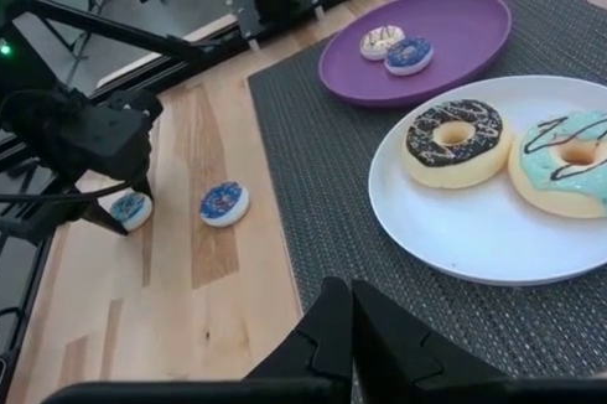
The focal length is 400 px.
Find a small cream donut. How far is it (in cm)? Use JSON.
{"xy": [385, 36], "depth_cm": 45.0}
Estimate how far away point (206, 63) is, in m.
0.611
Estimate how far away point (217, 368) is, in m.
0.292
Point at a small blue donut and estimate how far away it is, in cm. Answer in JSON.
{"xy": [406, 53], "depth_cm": 41.4}
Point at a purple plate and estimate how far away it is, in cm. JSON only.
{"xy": [465, 25], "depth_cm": 42.5}
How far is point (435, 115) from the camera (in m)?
0.323
